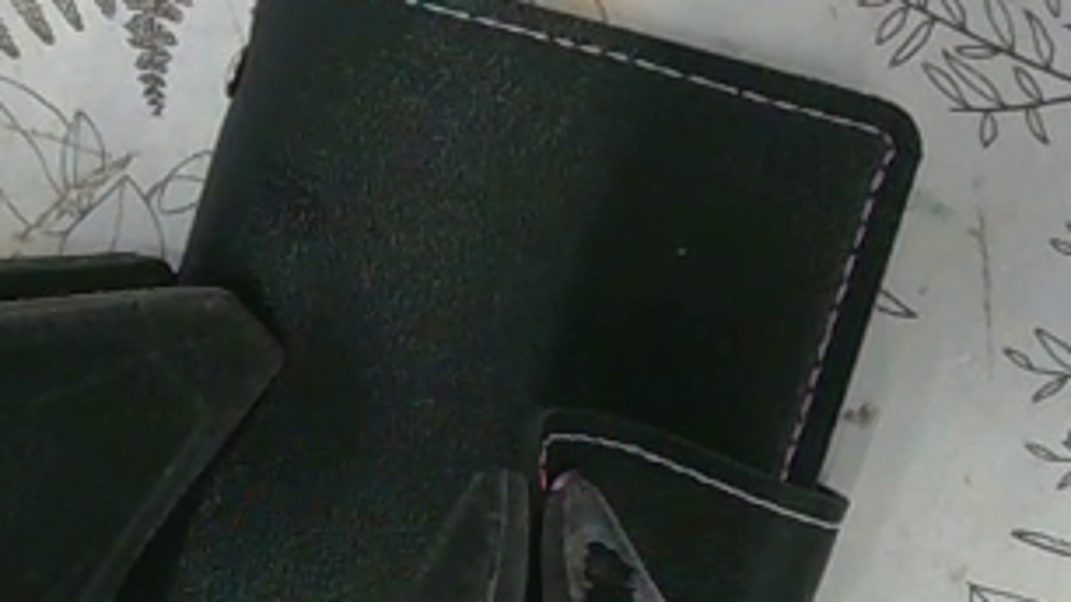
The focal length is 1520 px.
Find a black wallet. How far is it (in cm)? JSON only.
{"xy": [547, 218], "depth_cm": 16.4}
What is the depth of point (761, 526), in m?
0.16
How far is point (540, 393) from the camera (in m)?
0.16
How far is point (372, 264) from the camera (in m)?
0.17
